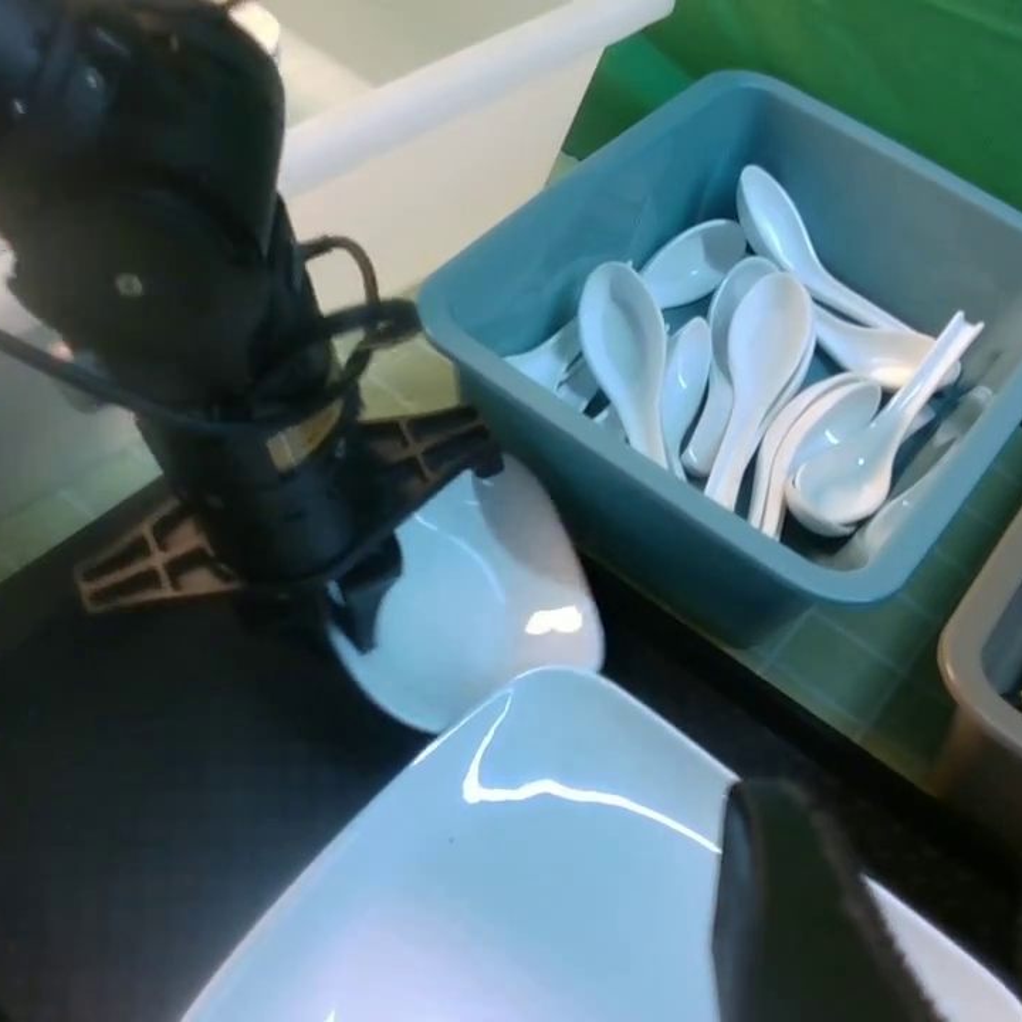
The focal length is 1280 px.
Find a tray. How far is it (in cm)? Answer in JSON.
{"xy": [118, 764], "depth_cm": 46.7}
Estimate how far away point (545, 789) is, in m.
0.476
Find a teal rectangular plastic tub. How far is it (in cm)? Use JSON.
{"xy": [926, 243], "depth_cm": 62.5}
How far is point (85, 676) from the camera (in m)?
0.489
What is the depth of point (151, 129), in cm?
28.8
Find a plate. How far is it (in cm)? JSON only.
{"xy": [503, 899], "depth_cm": 44.8}
